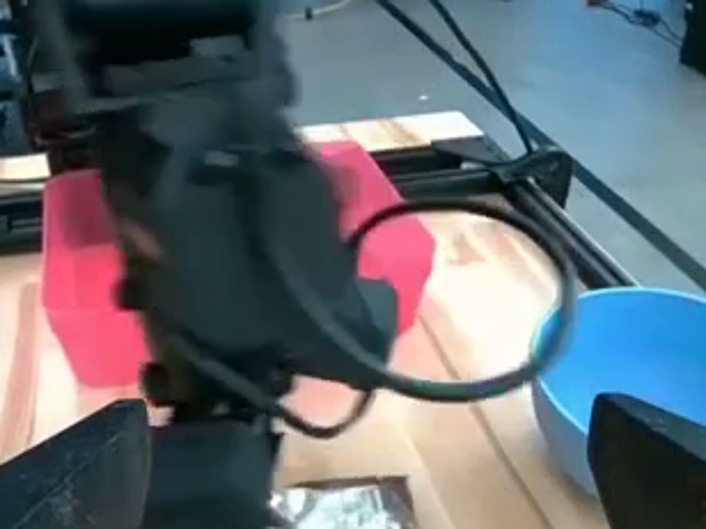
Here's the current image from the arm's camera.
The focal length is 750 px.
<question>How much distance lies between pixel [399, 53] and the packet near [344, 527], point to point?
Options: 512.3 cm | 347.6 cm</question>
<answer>347.6 cm</answer>
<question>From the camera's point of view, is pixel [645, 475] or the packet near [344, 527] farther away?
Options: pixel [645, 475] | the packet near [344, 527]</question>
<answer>the packet near [344, 527]</answer>
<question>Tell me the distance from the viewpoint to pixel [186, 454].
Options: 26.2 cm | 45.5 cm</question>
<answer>26.2 cm</answer>
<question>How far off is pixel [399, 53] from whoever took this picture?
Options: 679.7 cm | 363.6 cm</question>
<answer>363.6 cm</answer>
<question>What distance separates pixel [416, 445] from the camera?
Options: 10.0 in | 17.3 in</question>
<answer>17.3 in</answer>
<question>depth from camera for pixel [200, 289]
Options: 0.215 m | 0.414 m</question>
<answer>0.215 m</answer>
